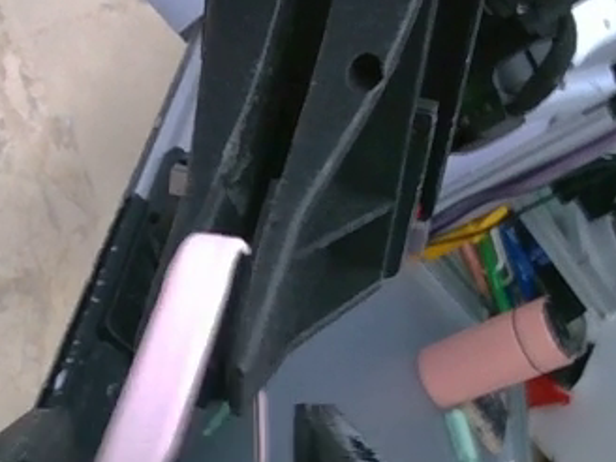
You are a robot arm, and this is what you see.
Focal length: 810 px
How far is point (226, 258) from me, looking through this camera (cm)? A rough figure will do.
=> roughly 16 cm
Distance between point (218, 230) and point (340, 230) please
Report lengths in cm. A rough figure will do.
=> roughly 4 cm
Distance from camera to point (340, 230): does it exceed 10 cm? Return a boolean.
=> true
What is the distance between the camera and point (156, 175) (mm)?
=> roughly 602 mm
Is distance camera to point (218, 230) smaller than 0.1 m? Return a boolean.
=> false
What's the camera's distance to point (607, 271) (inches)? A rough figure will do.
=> roughly 56 in
